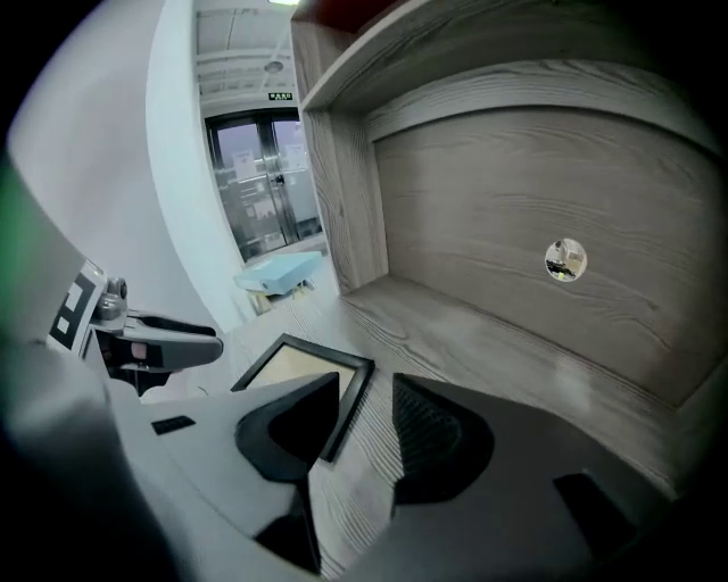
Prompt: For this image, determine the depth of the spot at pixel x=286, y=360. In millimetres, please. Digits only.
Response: 212

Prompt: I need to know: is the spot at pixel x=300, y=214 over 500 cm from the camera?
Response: nope

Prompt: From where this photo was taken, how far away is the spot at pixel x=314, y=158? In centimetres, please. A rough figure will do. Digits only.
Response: 22

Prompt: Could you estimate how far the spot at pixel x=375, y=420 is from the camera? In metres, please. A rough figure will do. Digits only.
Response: 0.14

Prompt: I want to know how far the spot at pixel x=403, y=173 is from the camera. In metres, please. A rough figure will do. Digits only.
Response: 0.25

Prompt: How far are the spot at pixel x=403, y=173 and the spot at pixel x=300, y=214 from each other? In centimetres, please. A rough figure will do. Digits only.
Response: 307

